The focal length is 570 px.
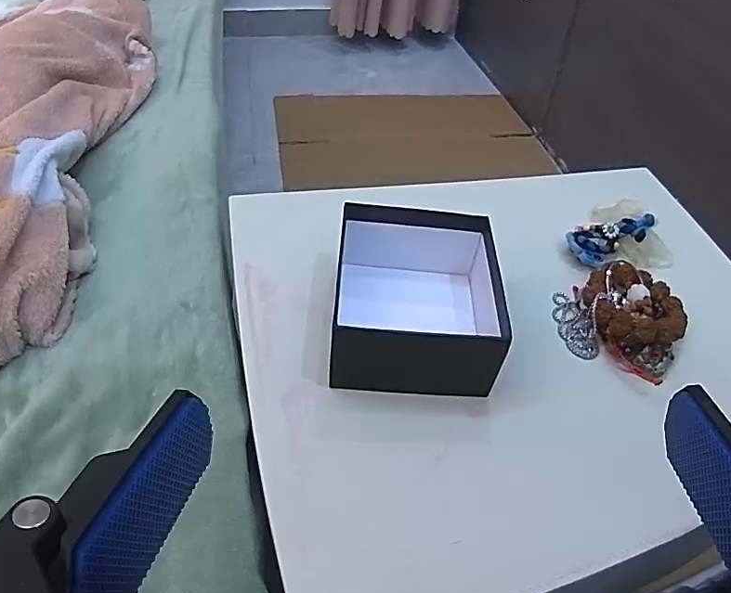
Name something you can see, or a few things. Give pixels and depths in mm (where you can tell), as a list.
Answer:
- open black box (422, 303): 414 mm
- blue bracelet (607, 236)
- white table (510, 502): 311 mm

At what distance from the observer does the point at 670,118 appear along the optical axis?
0.945m

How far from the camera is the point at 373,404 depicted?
35.5cm

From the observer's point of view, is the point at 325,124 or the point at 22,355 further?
the point at 325,124

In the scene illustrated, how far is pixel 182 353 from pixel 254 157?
3.293ft

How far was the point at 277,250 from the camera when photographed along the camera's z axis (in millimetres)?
440

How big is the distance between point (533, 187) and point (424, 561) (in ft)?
1.225

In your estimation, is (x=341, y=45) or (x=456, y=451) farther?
(x=341, y=45)

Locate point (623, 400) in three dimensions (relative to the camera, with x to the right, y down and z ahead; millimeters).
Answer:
(177, 76, 365)

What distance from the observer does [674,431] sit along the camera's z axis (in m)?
0.100

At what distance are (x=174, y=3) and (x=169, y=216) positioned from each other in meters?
0.570

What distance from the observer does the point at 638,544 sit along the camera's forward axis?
28.8 cm

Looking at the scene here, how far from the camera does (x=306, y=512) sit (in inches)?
11.80

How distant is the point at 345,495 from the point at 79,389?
18.2 cm

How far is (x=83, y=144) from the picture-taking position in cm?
46.5

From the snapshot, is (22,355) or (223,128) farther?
(223,128)

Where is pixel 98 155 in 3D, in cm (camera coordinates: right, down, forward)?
(-27.0, -13.2, 51.5)

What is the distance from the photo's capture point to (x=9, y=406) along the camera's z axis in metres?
0.321
